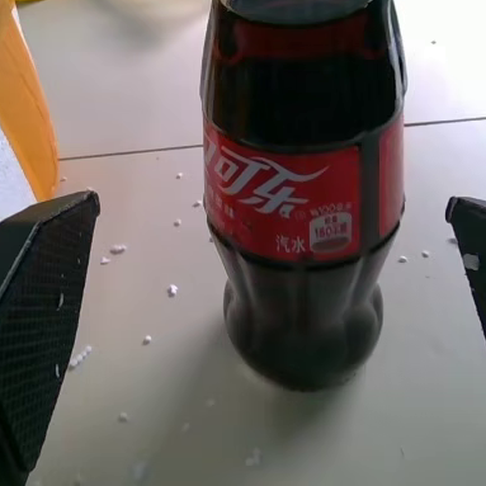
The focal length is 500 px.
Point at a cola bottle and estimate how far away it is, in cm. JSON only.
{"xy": [305, 66], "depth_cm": 10.5}
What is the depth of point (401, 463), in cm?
15.3
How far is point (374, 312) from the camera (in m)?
0.18
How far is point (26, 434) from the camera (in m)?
0.07
